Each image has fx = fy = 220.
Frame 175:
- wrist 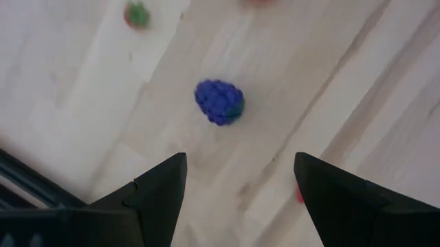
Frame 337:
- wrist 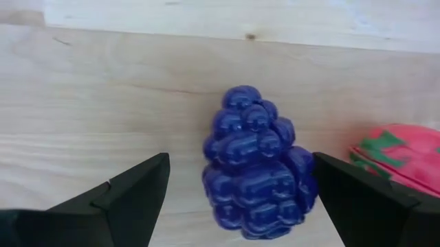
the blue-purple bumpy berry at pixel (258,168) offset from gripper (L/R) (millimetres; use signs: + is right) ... +4
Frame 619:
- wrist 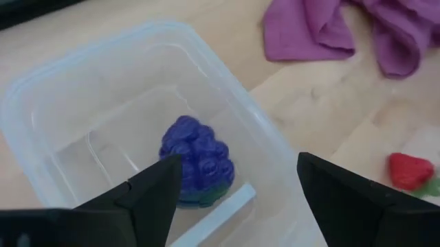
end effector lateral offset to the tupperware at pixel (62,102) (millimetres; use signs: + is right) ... -134
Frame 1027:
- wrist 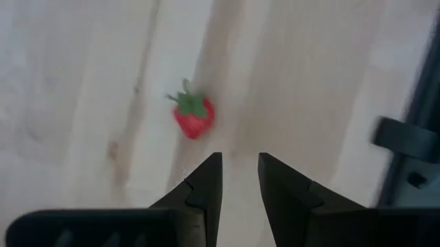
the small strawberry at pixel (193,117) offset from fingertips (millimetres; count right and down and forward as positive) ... (-32, -5, +63)
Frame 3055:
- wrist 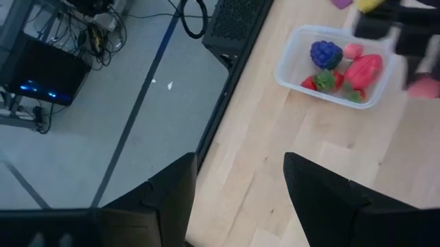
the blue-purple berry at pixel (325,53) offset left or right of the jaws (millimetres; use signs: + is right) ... +169
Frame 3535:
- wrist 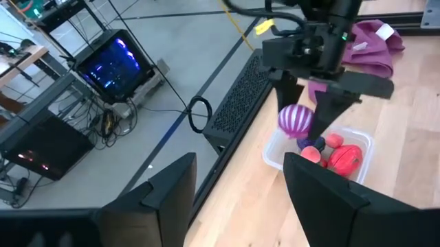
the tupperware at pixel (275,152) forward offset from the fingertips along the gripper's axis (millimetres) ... 314
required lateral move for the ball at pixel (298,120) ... right
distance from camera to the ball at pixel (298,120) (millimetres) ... 295
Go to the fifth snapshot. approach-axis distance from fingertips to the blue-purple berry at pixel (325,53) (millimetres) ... 308
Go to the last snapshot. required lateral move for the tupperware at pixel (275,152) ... right
